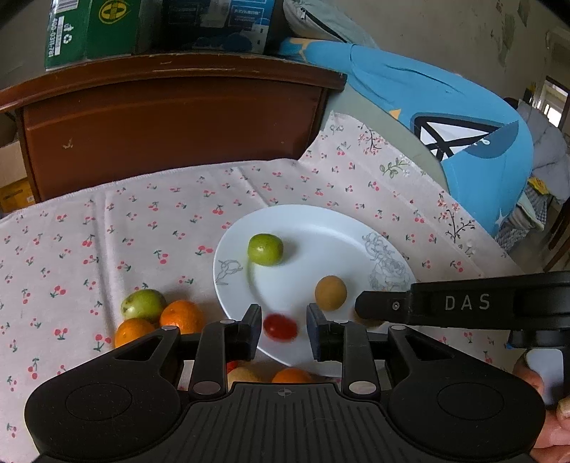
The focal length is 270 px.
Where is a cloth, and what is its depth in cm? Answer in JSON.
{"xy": [107, 228], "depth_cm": 23.8}
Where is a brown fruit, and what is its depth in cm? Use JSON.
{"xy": [330, 292], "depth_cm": 21.2}
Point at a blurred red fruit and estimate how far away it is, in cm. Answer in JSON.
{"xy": [280, 327], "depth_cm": 18.5}
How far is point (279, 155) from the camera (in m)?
0.42
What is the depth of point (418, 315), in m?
0.10
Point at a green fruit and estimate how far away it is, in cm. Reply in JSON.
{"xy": [143, 305], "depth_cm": 16.8}
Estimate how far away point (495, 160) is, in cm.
21.0
